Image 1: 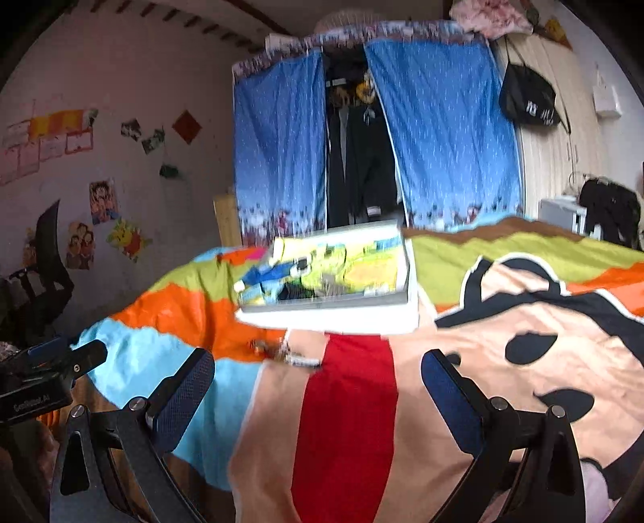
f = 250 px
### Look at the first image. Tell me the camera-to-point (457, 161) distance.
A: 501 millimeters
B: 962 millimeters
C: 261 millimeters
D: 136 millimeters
B: 962 millimeters

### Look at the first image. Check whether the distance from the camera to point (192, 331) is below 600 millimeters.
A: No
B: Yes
B: Yes

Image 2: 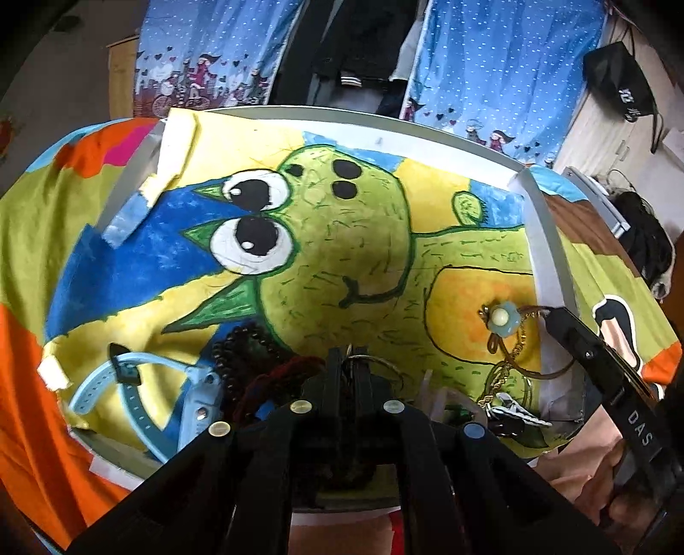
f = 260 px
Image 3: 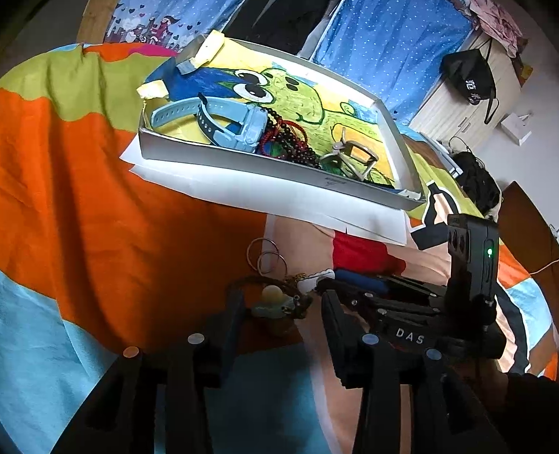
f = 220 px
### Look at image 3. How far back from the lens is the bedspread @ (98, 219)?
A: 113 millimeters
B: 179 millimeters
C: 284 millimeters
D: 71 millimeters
A: 113 millimeters

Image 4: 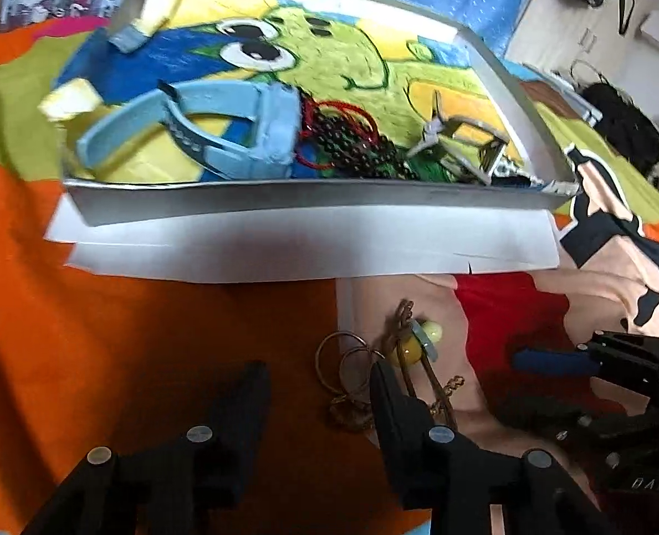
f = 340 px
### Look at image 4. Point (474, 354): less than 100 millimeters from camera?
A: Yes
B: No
B: No

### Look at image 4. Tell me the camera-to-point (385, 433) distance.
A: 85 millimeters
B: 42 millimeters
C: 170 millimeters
A: 85 millimeters

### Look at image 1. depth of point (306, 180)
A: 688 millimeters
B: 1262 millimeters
B: 1262 millimeters

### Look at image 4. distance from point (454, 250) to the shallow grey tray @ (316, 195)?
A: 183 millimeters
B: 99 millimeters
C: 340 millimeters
B: 99 millimeters

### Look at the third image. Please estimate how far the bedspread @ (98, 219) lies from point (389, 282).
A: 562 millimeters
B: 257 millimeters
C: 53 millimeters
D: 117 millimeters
B: 257 millimeters

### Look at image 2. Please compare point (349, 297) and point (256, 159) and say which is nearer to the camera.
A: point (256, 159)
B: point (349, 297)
B: point (349, 297)

